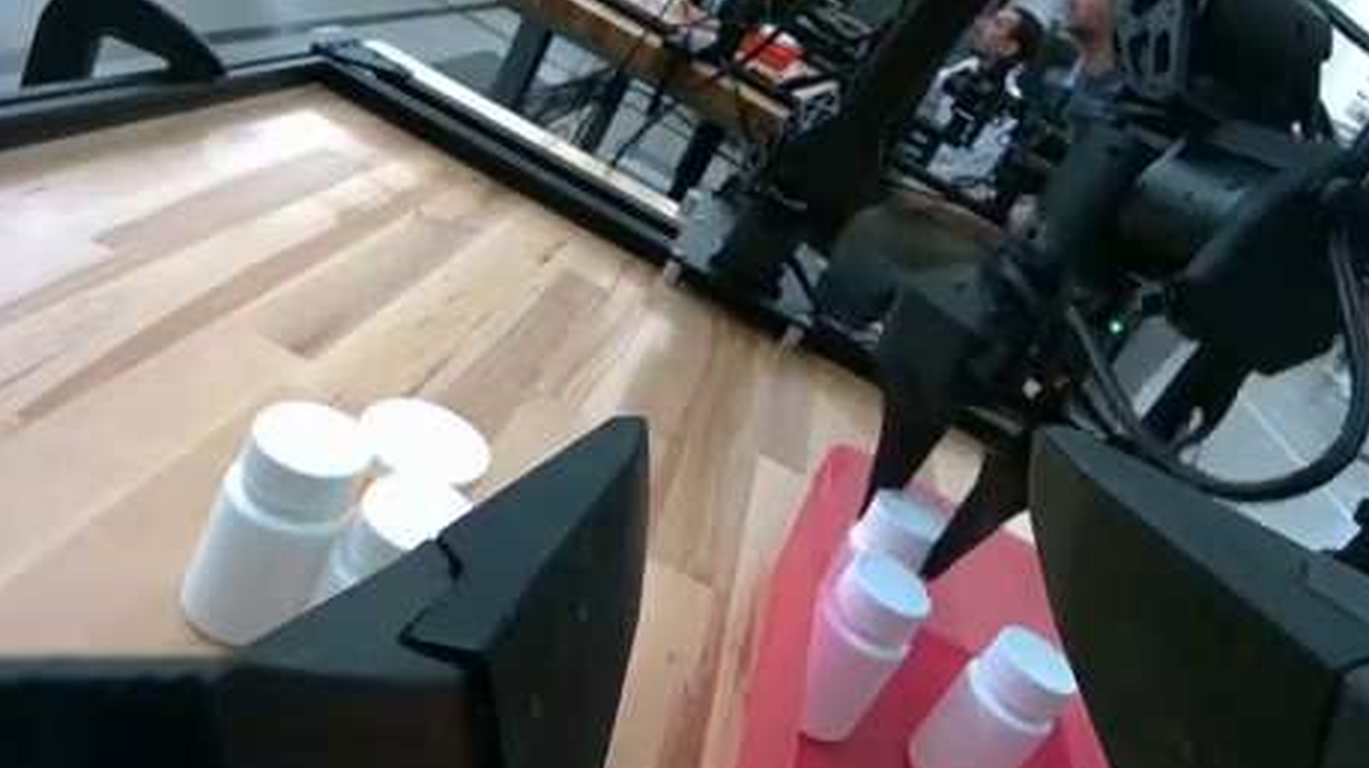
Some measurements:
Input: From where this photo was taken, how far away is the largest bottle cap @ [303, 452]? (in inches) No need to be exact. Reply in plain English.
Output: 11 in from the camera.
